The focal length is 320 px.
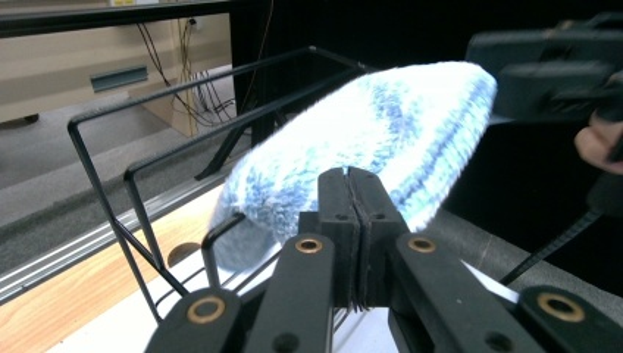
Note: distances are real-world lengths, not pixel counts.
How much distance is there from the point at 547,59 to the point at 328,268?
0.193 metres

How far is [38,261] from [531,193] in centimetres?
163.0

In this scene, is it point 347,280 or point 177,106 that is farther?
point 177,106

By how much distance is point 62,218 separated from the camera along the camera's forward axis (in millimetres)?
1153

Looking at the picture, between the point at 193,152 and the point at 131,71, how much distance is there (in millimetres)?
443

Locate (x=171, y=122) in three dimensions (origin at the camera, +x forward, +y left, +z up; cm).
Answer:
(167.3, 74.1, 28.4)

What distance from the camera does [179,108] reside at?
1.555m

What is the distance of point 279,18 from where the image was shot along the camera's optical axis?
1.228 m

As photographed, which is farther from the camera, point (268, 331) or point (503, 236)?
point (503, 236)

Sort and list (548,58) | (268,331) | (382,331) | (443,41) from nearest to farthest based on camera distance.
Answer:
(268,331), (548,58), (382,331), (443,41)

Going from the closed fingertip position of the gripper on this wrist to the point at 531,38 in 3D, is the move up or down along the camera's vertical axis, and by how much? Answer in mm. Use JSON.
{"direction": "up", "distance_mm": 81}

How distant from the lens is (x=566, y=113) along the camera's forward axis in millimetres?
139

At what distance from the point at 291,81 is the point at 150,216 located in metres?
0.822

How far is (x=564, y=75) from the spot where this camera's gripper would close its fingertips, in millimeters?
110

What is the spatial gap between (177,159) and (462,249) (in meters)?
1.309

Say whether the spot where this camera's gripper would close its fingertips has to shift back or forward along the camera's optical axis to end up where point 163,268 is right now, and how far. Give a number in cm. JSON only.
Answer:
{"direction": "forward", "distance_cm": 6.4}

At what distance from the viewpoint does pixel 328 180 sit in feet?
0.327

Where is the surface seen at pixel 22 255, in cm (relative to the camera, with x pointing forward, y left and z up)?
(103.3, 94.3, -25.6)

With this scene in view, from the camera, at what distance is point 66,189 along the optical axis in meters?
1.257

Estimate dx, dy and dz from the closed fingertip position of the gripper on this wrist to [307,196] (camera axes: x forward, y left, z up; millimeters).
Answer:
(11, 11, 0)

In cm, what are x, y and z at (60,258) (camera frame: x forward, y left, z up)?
(103.2, 81.9, -26.5)

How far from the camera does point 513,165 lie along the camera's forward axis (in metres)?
1.059

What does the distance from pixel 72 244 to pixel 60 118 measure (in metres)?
0.889

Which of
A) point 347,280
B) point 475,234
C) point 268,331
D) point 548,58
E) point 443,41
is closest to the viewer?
point 268,331

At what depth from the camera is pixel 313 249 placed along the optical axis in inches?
2.68

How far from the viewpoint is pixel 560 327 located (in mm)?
49

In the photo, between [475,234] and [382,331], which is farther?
[475,234]
